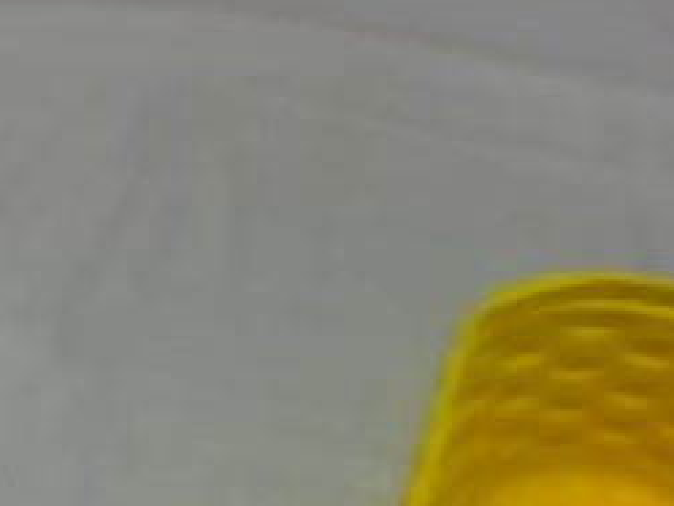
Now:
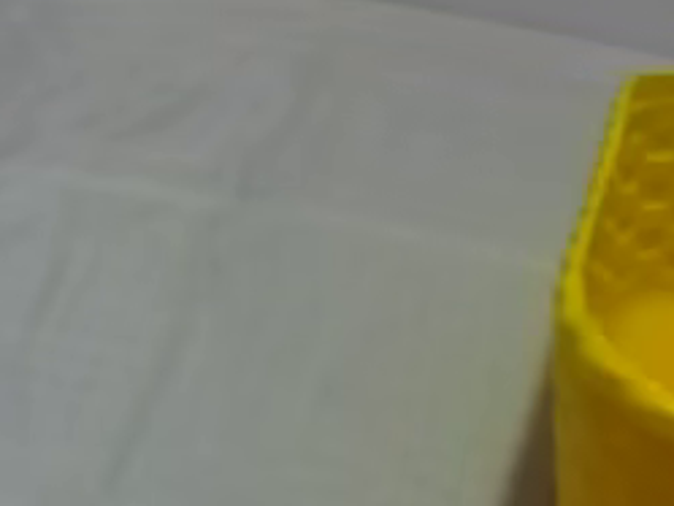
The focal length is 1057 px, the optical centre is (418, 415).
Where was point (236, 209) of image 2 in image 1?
[53, 367]
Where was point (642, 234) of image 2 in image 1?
[504, 430]
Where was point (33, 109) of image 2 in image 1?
out of view
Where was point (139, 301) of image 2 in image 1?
out of view
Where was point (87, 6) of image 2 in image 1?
out of view
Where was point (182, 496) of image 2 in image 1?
out of view
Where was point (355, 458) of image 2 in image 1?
out of view
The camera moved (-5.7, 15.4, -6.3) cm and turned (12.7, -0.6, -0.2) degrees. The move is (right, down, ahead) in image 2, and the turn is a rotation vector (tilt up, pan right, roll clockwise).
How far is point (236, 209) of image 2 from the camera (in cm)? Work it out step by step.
Same point in image 1: (53, 367)
Lens distortion: too large to triangulate
Estimated depth ≈ 44.2 cm
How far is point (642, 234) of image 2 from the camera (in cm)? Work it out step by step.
Same point in image 1: (504, 430)
Lens distortion: small
Corrected for the turn = (504, 430) rotated by (-12.7, 0.6, 0.2) degrees = (517, 669)
Parallax in y = 669 − 234 = 435 px
Pixels from centre = 669 − 415 = 254 px
Depth = (focal length × move down − pixels from centre × move ahead) / parallax = (1057 × 15.4 − 254 × (-6.3)) / 435 = (16277.8 − (-1600.2)) / 435 = 17878 / 435 = 41.1 cm
